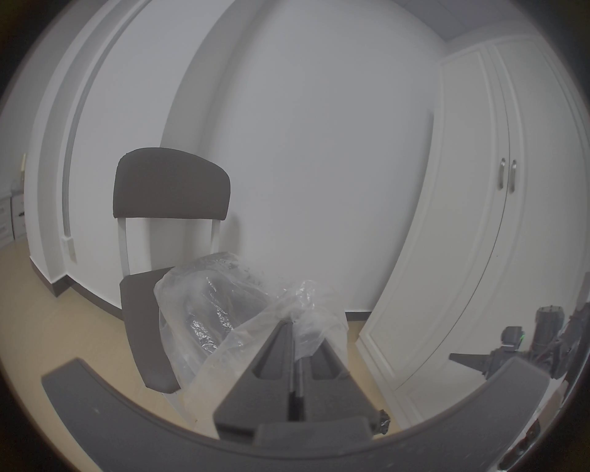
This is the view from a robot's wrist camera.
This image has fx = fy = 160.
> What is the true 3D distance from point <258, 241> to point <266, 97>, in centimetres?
around 70.4 centimetres
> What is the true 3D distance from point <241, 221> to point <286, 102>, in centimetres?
around 61.4 centimetres
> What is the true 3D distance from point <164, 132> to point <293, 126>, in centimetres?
around 53.5 centimetres
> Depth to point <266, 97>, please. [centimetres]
around 58.9 centimetres
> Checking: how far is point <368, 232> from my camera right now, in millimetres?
around 873 millimetres
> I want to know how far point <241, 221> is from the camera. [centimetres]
around 74.4 centimetres
